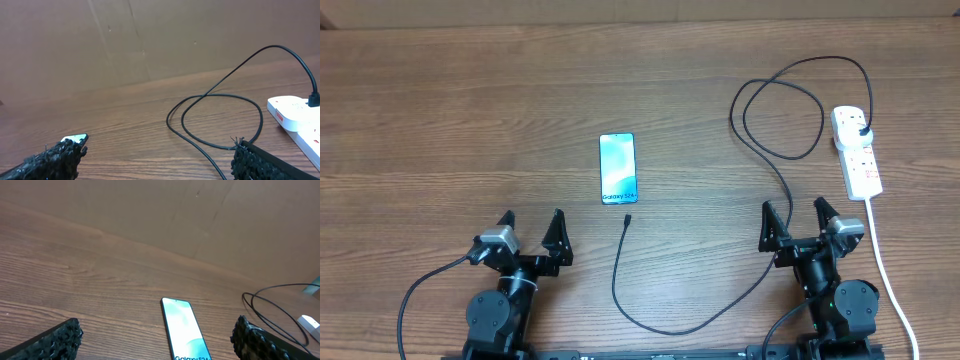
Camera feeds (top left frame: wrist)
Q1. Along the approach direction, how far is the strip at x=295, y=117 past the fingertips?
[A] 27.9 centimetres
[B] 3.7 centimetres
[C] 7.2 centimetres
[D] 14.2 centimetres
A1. D

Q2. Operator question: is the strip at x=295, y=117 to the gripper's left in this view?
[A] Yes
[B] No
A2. B

